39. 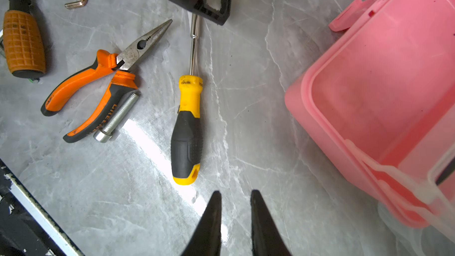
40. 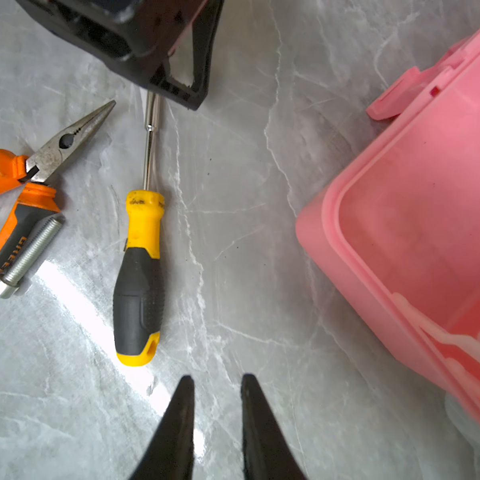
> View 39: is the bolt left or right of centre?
left
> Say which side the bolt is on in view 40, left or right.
left
